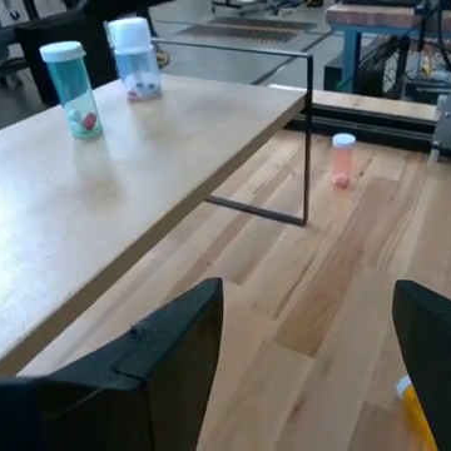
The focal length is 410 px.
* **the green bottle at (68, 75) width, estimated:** 2 centimeters
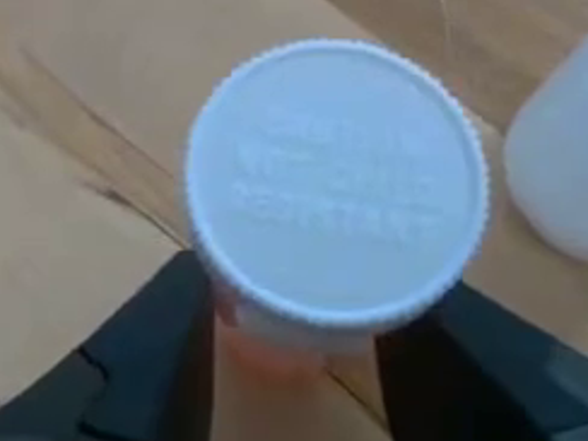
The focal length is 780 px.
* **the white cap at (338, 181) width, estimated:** 3 centimeters
